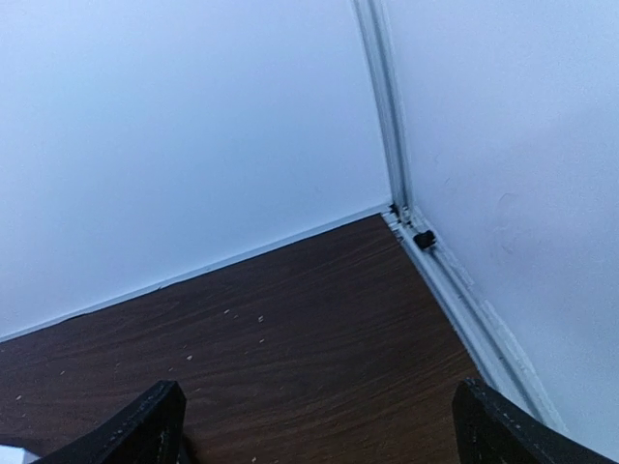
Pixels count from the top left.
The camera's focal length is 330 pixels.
Camera distance of the spot at pixel column 495, row 258?
about 32.7 centimeters
Can you tell how far the spot at pixel column 406, row 119 is from the camera?
about 43.6 centimeters
Range to the spot at pixel column 416, row 124?
about 41.1 centimeters
Depth check: which is nearer the camera, the spot at pixel column 119, row 297 or the spot at pixel column 270, row 149?
the spot at pixel column 270, row 149
What is the depth value of the spot at pixel column 86, row 61?
about 32.8 centimeters
How far does the spot at pixel column 128, row 37 lie from the point of view of this shot?
about 32.8 centimeters
